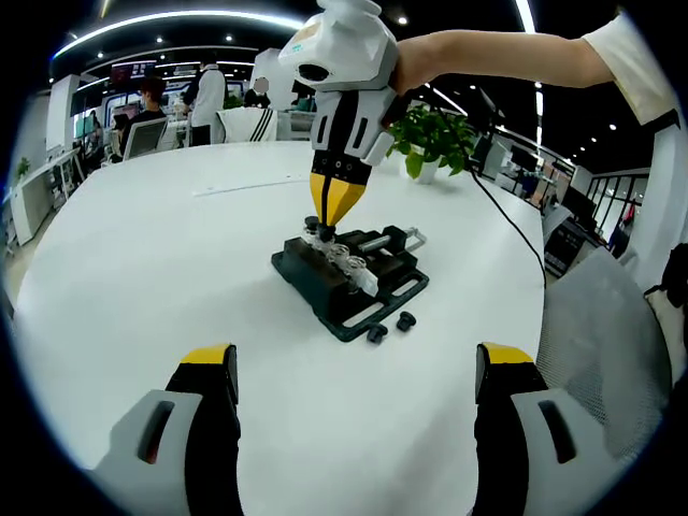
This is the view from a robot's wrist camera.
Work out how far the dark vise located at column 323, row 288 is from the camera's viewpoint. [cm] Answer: 19.3cm or so.
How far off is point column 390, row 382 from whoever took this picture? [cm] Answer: The depth is 16.4cm.
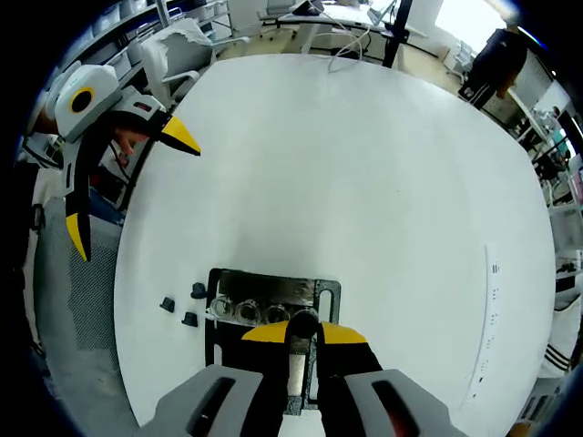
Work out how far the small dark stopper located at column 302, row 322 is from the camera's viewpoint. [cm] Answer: 11.7cm or so.
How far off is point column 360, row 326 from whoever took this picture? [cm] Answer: The depth is 17.7cm.
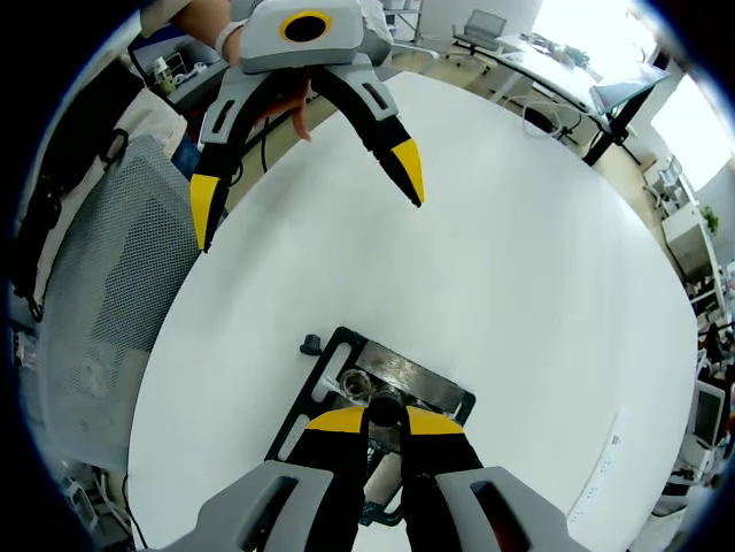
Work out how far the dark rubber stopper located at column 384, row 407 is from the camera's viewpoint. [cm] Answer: 12.1cm or so.
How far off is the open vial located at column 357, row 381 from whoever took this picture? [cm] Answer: The depth is 14.4cm.
